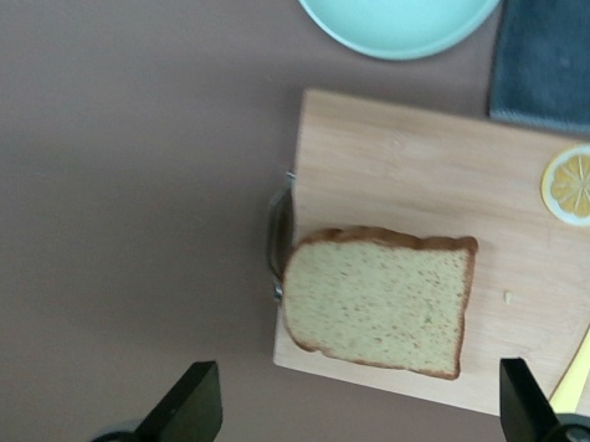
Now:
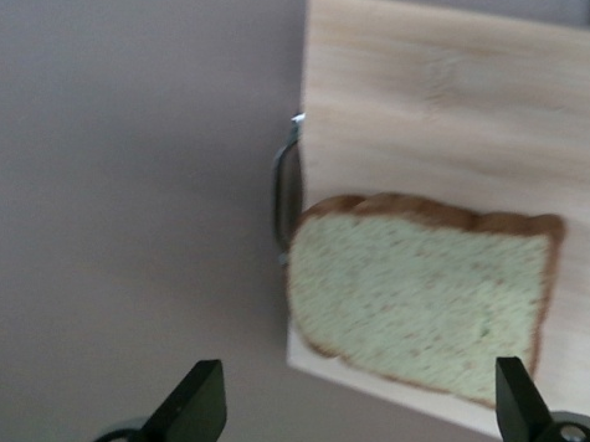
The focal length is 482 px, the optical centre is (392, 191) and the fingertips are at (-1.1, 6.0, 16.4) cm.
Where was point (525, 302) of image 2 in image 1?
[454, 296]
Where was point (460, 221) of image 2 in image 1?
[409, 243]
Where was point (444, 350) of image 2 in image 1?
[399, 336]
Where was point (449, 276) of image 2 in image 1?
[402, 281]
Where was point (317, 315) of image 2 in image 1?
[306, 318]
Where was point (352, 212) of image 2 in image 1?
[334, 240]
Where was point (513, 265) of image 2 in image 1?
[445, 271]
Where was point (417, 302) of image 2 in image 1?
[381, 302]
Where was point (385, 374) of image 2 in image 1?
[356, 359]
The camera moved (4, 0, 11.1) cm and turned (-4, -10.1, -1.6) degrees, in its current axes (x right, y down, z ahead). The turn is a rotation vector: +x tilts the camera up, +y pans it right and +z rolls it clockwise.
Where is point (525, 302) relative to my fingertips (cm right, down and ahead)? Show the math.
Match in image 1: (454, 296)
Lens distortion: small
Corrected for the turn = (454, 296) rotated by (4, 10.1, 1.6) degrees = (539, 267)
Parallax in y = 267 - 302 = -35 px
Pixels from centre = 267 - 191 = 76 px
Depth = (focal length * move down - pixels from centre * move ahead) / parallax = (482 * 0 - 76 * 11.1) / (-35) = (0 - 843.6) / (-35) = -843.6 / (-35) = 24.1 cm
Right of the camera = (x - centre x) * depth / focal length = (525 - 392) * 24.1 / 482 = 6.7 cm
Down from the camera = (y - centre y) * depth / focal length = (302 - 191) * 24.1 / 482 = 5.6 cm
Offset = (right, down, depth) - fingertips = (6.7, 5.6, 24.1) - (-1.1, 6.0, 16.4) = (7.8, -0.4, 7.7) cm
If I closed now, would that point be between the fingertips? no
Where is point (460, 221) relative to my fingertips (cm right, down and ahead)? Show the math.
Match in image 1: (409, 243)
Lens distortion: small
Corrected for the turn = (409, 243) rotated by (4, 10.1, 1.6) degrees = (494, 212)
Parallax in x = 494 - 460 = 34 px
Pixels from centre = 494 - 392 = 102 px
Depth = (focal length * move right - pixels from centre * move ahead) / parallax = (482 * 4 - 102 * 11.1) / 34 = (1928 - 1132.2) / 34 = 795.8 / 34 = 23.4 cm
Right of the camera = (x - centre x) * depth / focal length = (460 - 392) * 23.4 / 482 = 3.3 cm
Down from the camera = (y - centre y) * depth / focal length = (221 - 191) * 23.4 / 482 = 1.5 cm
Offset = (right, down, depth) - fingertips = (3.3, 1.5, 23.4) - (-1.1, 6.0, 16.4) = (4.4, -4.5, 7.0) cm
If I closed now, would that point be between the fingertips? no
